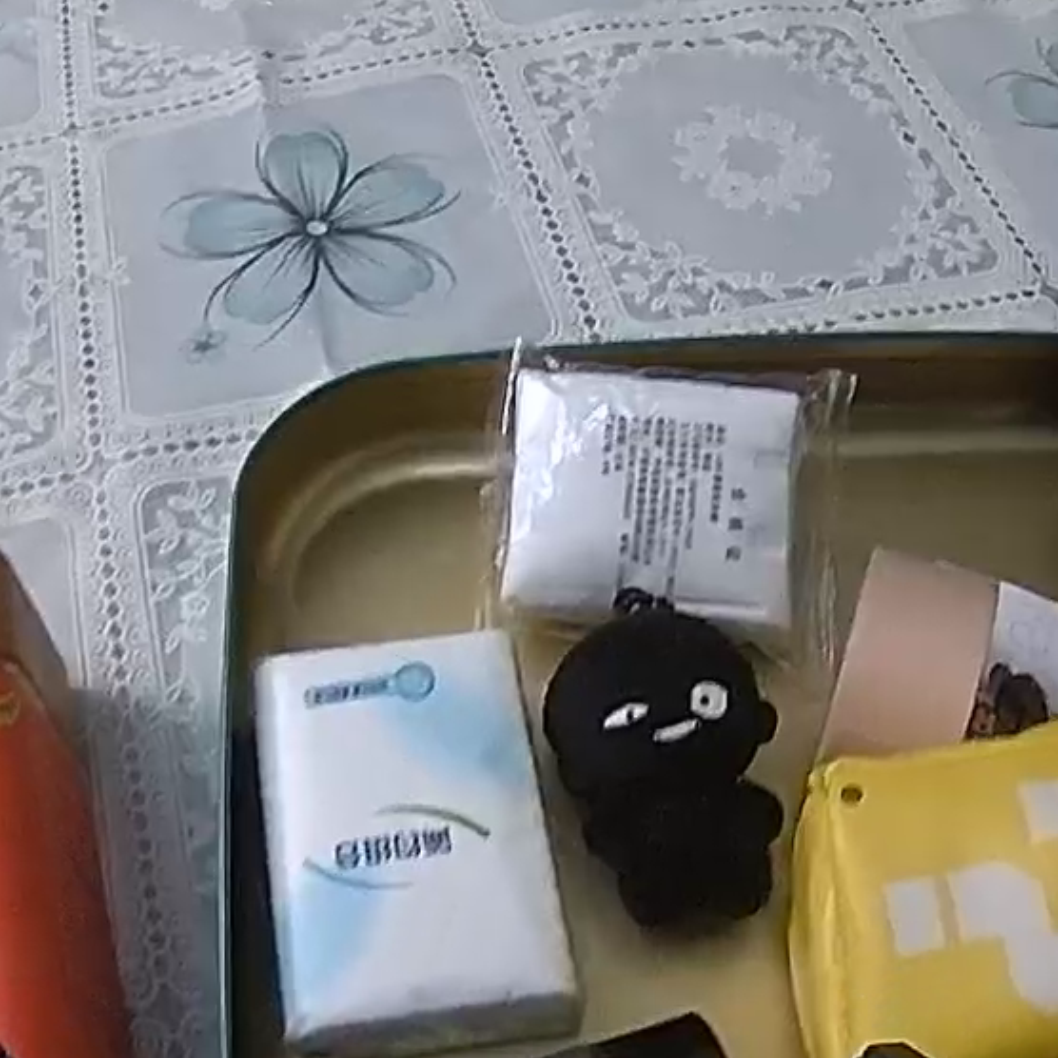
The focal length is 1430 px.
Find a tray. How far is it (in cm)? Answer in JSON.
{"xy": [965, 432], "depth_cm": 31.9}
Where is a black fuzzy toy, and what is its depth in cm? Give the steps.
Location: (649, 716)
Edges: (618, 616), (735, 919)
Span in pixels = sqrt((735 - 618)^2 + (919 - 616)^2) = 325 px
True span ≈ 6.1 cm
Depth = focal length * true span / span in pixels = 1430 * 6.1 / 325 = 26.8 cm
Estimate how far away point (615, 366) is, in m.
0.290
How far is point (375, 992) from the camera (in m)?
0.242
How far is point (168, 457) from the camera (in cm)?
33.4
